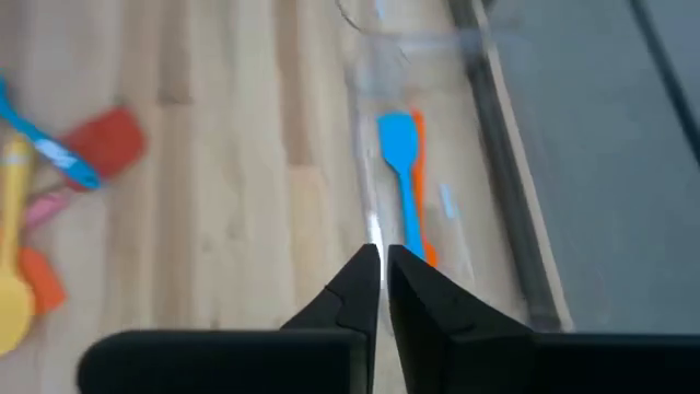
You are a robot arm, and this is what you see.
The surface at x=365, y=233 sits 14.3 inches from the camera.
Comparing the surface at x=412, y=104 and the surface at x=155, y=326, the smaller distance from the camera belongs to the surface at x=155, y=326.
The range from the camera to the orange utensil @ x=418, y=192 is 14.6 inches.
The distance from the surface at x=155, y=326 to the surface at x=404, y=263 is 12.4 inches.
Measured from the camera, the farther of the surface at x=403, y=122 and the surface at x=404, y=263 is the surface at x=403, y=122.
The surface at x=27, y=374 lies at roughly 11.8 inches from the camera.
